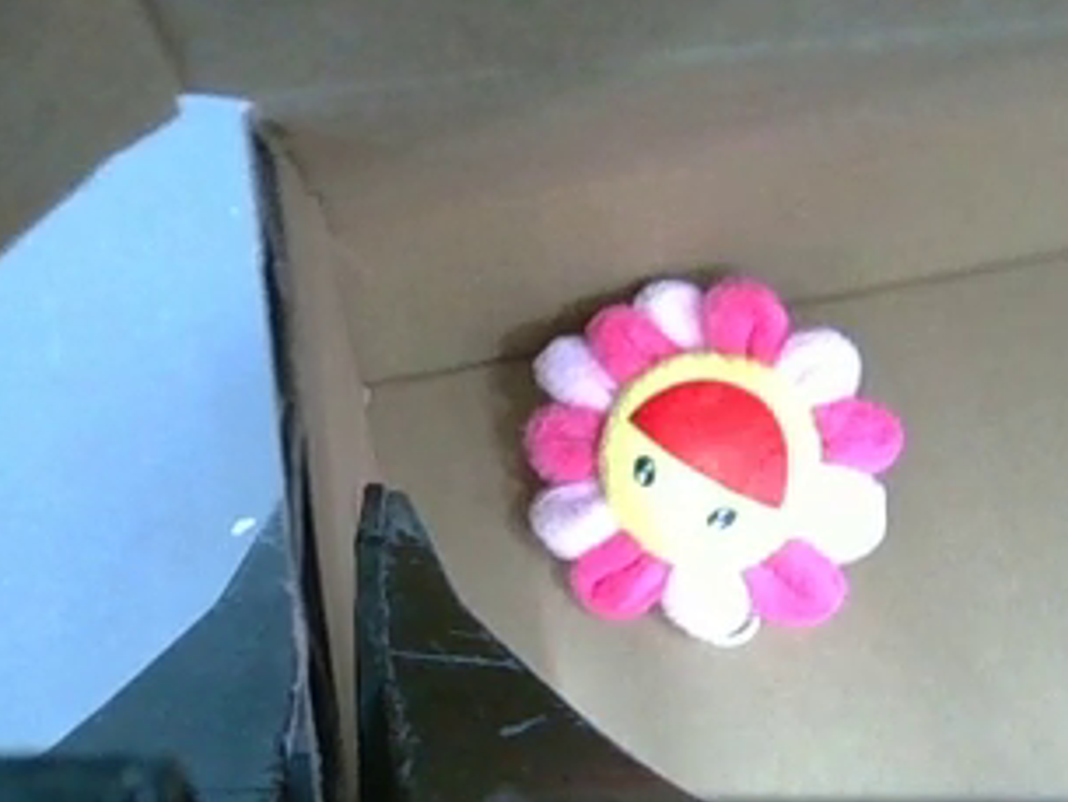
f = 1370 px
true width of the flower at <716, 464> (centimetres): 6
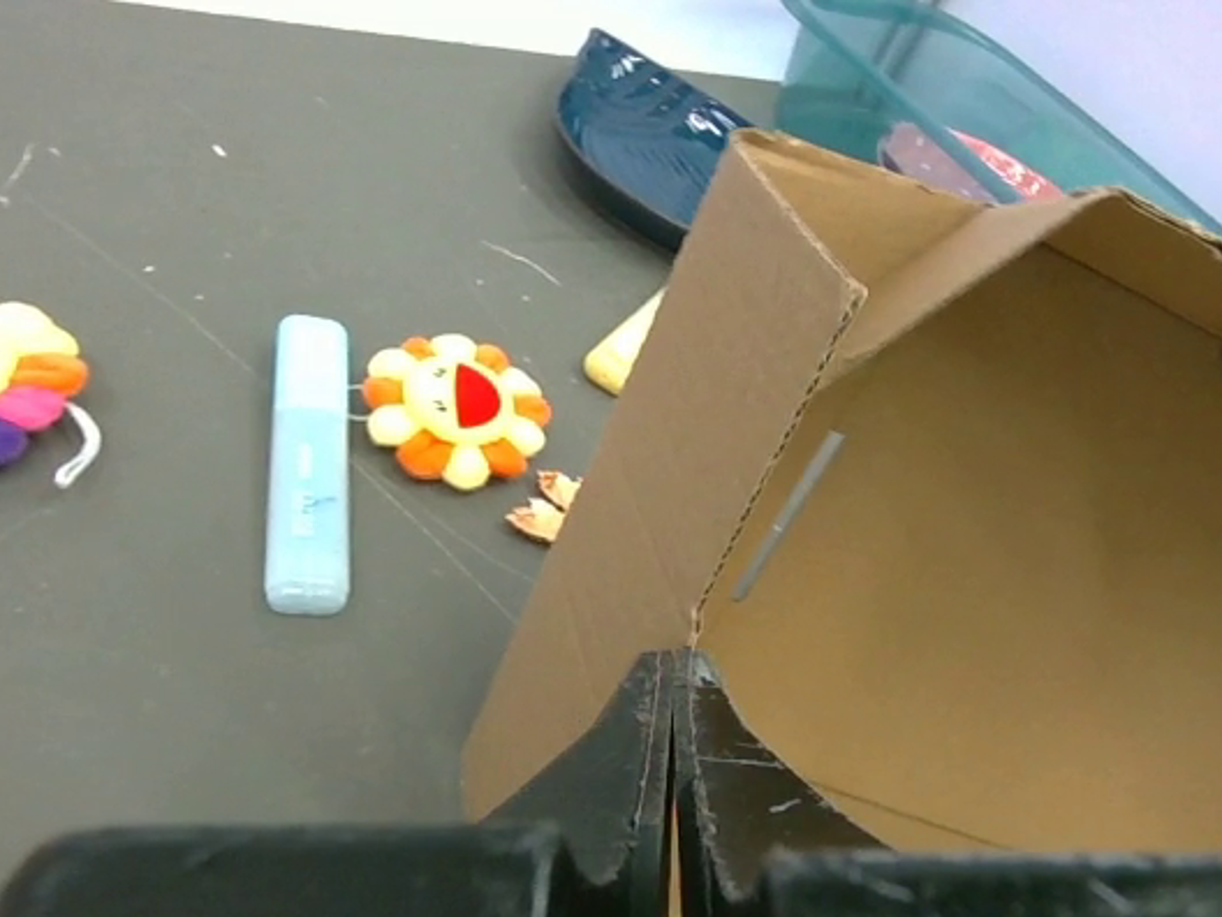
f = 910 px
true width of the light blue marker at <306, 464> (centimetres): 2
